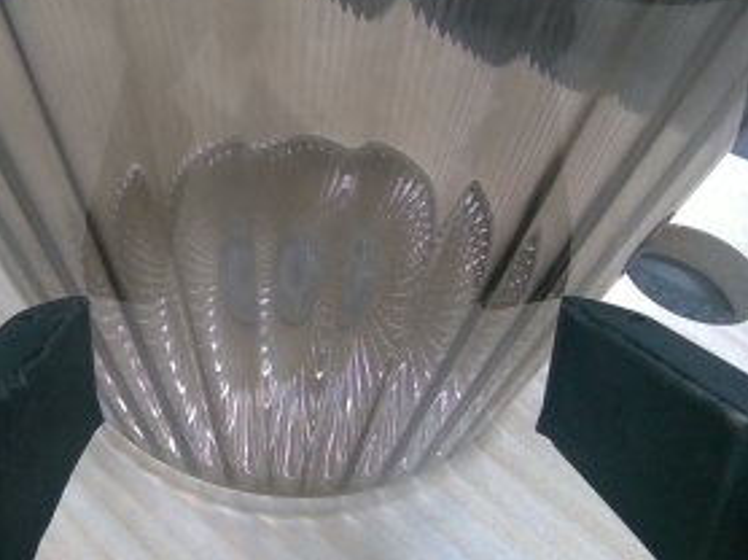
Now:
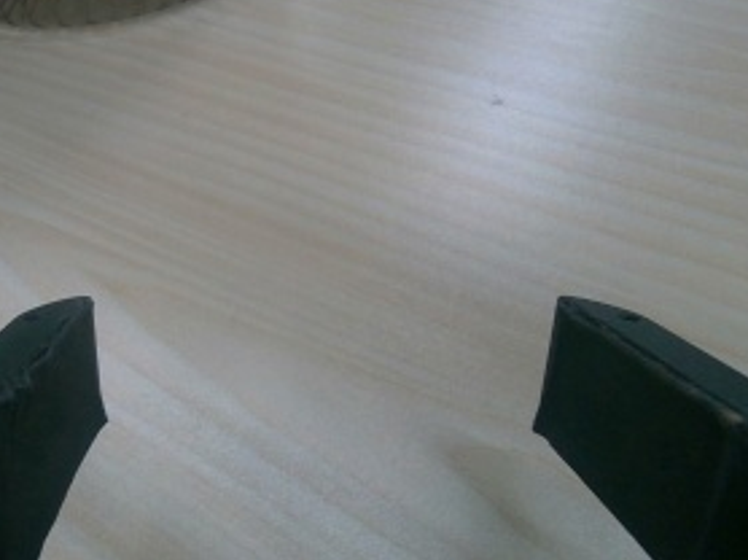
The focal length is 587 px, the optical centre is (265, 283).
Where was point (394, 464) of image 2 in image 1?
out of view
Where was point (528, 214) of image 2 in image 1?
out of view
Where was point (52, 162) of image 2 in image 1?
out of view
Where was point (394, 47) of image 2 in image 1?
out of view
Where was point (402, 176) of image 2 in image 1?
out of view
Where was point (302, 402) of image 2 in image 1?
out of view
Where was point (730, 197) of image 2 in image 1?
out of view
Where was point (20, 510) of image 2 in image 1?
on the gripper
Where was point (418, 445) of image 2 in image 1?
out of view
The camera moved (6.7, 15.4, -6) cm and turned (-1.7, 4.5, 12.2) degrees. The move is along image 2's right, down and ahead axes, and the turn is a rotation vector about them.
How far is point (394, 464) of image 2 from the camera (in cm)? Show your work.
In image 1: out of view, so can't triangulate
Depth by eye: about 12.2 cm
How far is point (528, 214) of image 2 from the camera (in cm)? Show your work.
In image 1: out of view, so can't triangulate
Depth by eye: about 15.9 cm
